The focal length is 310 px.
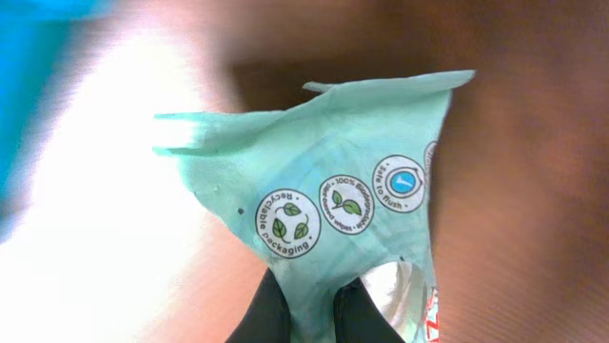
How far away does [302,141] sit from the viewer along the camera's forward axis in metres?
0.081

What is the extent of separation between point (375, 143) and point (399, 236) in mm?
25

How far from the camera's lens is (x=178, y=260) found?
4.60 inches

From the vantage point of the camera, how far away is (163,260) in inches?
4.55

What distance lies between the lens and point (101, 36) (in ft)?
0.256

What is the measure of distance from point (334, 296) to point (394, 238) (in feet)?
0.069

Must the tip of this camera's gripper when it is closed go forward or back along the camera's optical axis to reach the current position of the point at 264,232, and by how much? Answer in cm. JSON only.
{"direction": "back", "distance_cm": 2.0}

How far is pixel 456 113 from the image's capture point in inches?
4.16

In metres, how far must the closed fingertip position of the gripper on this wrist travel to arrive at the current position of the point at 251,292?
0.045

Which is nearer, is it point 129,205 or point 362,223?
point 362,223

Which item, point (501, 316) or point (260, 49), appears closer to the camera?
point (260, 49)

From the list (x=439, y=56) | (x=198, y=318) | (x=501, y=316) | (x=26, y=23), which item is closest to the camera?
(x=26, y=23)

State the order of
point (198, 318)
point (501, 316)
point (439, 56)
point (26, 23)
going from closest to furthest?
point (26, 23), point (439, 56), point (198, 318), point (501, 316)

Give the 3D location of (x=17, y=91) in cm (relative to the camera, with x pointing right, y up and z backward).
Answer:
(-7.5, 2.1, -8.1)

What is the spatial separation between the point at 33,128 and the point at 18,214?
3.2 centimetres

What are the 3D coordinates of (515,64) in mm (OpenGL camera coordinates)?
(70, 35, -101)

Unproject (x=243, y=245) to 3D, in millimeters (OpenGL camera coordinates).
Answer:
(-22, -29, -118)

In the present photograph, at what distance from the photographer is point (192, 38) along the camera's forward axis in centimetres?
8.2

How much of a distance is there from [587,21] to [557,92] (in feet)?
0.074

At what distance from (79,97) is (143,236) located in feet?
0.166

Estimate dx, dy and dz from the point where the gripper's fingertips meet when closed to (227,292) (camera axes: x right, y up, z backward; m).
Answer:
(-0.031, -0.017, -0.034)

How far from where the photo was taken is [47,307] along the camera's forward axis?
0.117 meters

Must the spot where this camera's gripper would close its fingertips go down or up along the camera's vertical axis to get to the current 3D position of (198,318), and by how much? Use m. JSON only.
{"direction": "down", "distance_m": 0.030}

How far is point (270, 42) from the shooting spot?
0.085m

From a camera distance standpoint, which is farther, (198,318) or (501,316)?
(501,316)

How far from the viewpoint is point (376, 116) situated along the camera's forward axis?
0.277ft

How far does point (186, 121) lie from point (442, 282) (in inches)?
5.41
